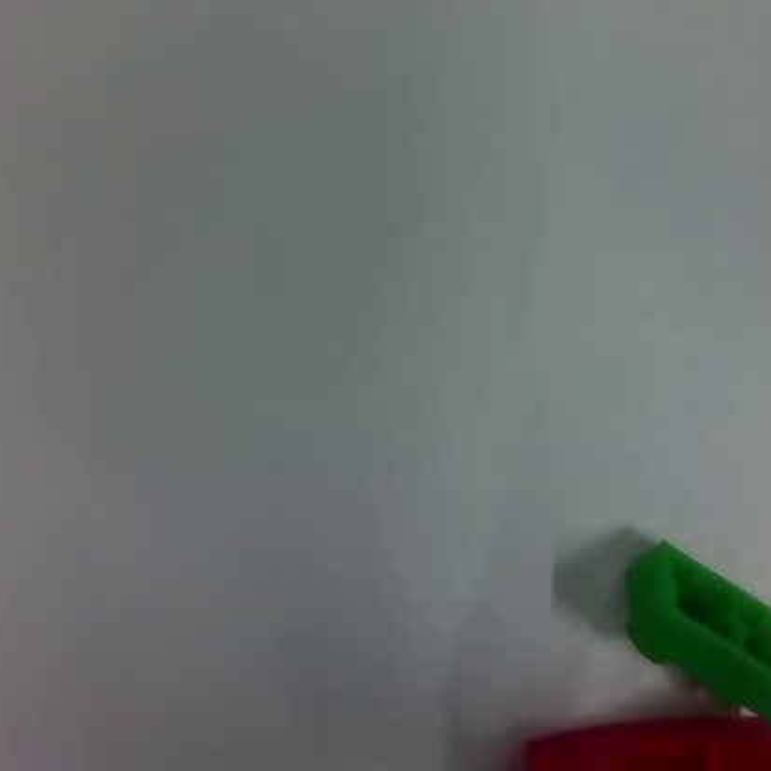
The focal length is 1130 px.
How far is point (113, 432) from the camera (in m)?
0.163
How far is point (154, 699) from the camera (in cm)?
16.8
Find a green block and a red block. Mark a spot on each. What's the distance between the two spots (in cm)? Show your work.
Green block: at (695, 623), depth ≈ 17.6 cm
Red block: at (666, 744), depth ≈ 18.5 cm
Offset in the image plane ≈ 2.2 cm
Depth offset = 18.5 - 17.6 = 0.9 cm
Distance = sqrt(offset in the image plane^2 + depth offset^2) = sqrt(2.2^2 + 0.9^2) = 2.4 cm
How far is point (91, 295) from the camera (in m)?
0.160
